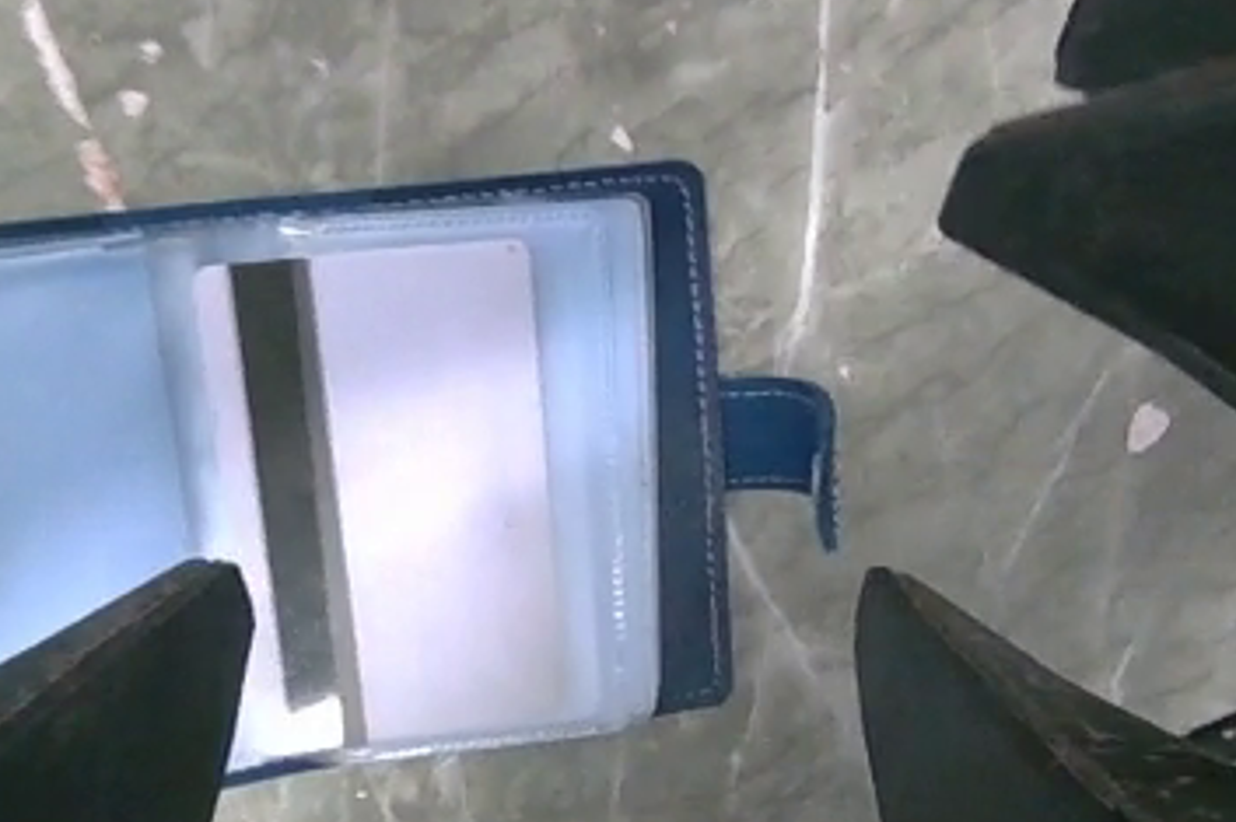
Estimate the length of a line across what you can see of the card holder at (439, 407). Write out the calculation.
True size: about 10.0 cm
Opposite edges: (254, 200), (309, 760)
Size in the image = sqrt((309 - 254)^2 + (760 - 200)^2) = 563 px
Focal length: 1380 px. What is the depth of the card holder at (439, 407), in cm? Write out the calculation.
Distance = focal length * true size / size in the image = 1380 * 10.0 / 563 = 24.5 cm
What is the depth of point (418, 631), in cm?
24.3
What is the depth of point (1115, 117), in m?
0.135
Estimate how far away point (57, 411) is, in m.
0.224
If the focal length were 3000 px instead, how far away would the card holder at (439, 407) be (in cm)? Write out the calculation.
Distance = focal length * true size / size in the image = 3000 * 10.0 / 563 = 53.3 cm
